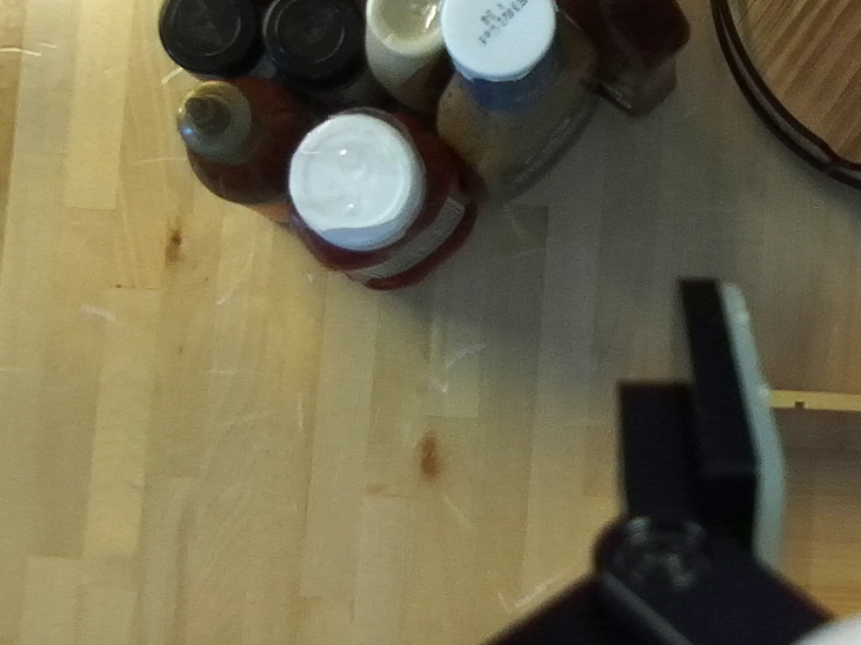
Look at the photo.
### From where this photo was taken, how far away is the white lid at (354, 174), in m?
0.494 m

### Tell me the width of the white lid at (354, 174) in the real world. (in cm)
5.5 cm

